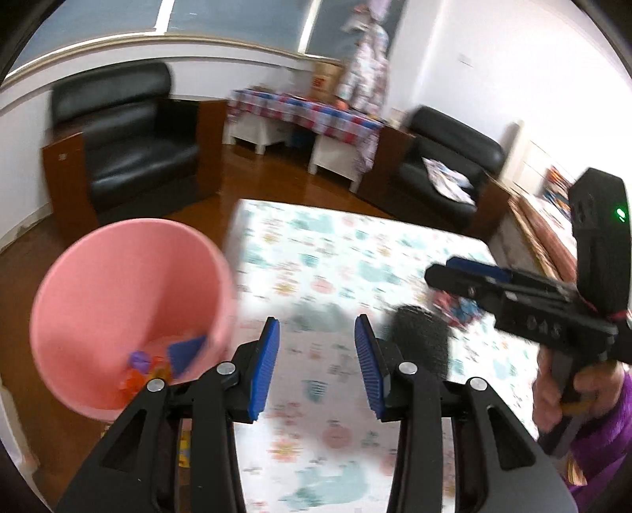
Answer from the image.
What's the distance from my viewpoint to the spot at (386, 366)?
Answer: 82 mm
From this vantage point, how far off is the spot at (242, 243)?
Answer: 289 mm
From this vantage point, how far off is the spot at (383, 353)?
Answer: 90 mm
Which is nearer to the camera, would you say: the spot at (365, 218) or the spot at (197, 223)?
Answer: The spot at (365, 218)
Distance of the spot at (177, 175) from the lens?
Answer: 908 mm
I want to know how far the spot at (304, 220) is from the camera.
Answer: 358 mm
Length of the straight line joining the spot at (177, 175) and the spot at (242, 243)?
Answer: 888 mm
